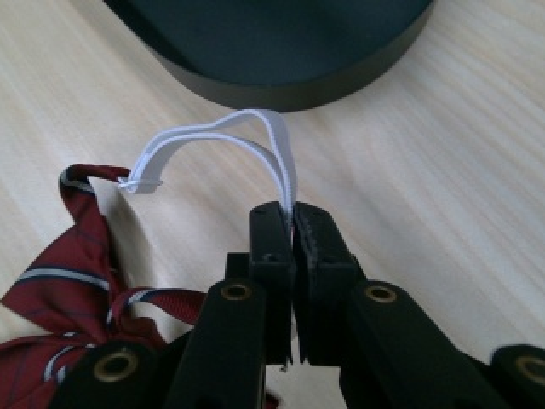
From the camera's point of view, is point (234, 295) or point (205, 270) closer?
point (234, 295)

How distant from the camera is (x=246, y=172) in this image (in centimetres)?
17.2

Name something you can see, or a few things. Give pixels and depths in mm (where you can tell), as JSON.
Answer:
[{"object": "dark red striped bow tie", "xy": [74, 285]}, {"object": "black oval tray", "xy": [290, 86], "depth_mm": 147}]

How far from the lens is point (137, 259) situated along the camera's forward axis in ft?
0.564

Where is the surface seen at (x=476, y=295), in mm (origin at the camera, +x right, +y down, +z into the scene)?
(83, 37, 156)

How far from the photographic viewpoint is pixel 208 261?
0.169 metres

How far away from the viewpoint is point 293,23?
178 millimetres

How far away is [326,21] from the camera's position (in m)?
0.177

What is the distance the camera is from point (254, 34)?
18.0 cm

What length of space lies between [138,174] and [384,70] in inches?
4.74

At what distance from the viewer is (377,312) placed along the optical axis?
0.214 feet

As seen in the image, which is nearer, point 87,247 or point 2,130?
point 87,247

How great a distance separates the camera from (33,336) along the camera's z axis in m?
0.164

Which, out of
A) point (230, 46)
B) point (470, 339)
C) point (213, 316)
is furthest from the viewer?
point (230, 46)

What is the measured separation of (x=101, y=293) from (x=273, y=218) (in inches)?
4.35

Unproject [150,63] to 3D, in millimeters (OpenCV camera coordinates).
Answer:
(-62, -72, 185)

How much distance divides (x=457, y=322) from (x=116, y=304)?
0.145 m

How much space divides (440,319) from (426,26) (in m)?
0.131
